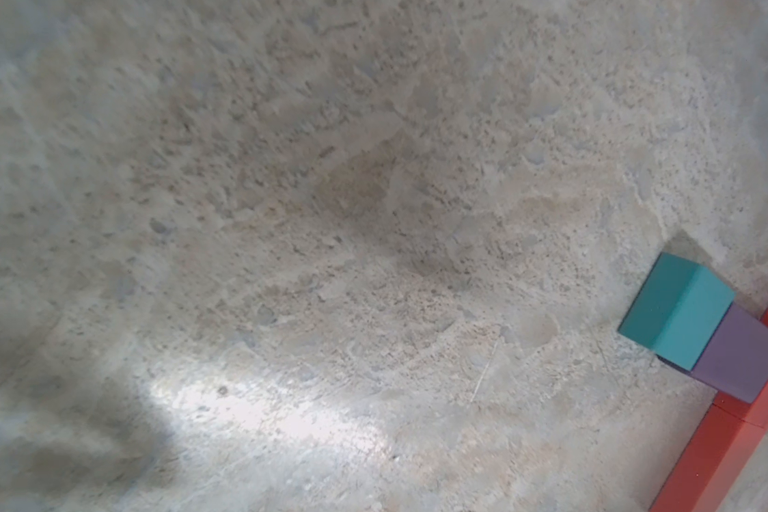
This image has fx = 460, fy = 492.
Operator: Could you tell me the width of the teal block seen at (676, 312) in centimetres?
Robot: 3.0
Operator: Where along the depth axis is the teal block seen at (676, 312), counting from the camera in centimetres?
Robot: 14.8
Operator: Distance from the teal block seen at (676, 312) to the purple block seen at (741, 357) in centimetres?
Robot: 5.3
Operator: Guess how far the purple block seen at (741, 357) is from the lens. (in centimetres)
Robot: 17.6
